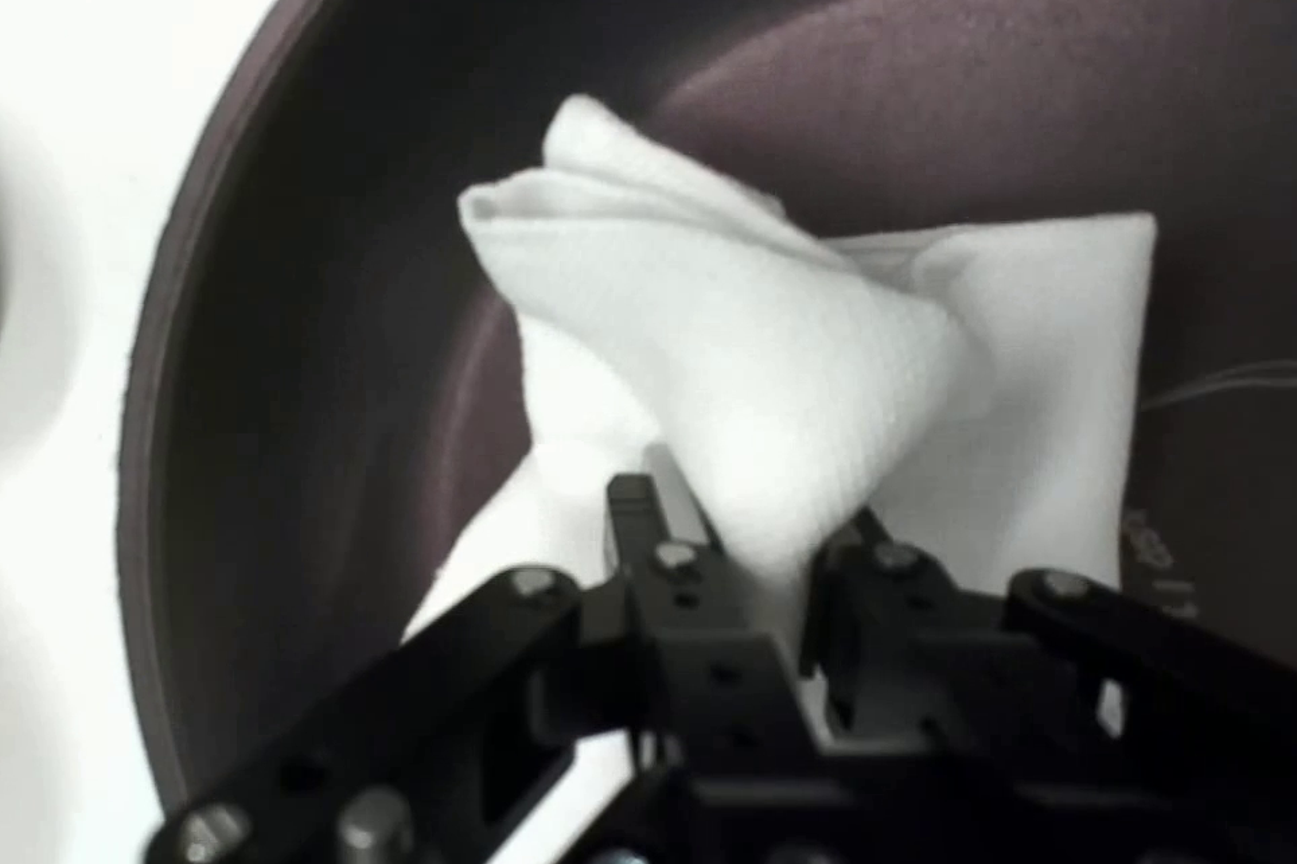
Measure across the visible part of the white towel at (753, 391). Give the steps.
Real size ≈ 9.9 cm
Edge pixels: (523, 366), (1129, 434)
Size in pixels = √((1129 - 523)² + (434 - 366)²) = 610 px
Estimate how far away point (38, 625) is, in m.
0.282
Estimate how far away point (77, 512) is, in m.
0.268
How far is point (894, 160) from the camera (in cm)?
17.8
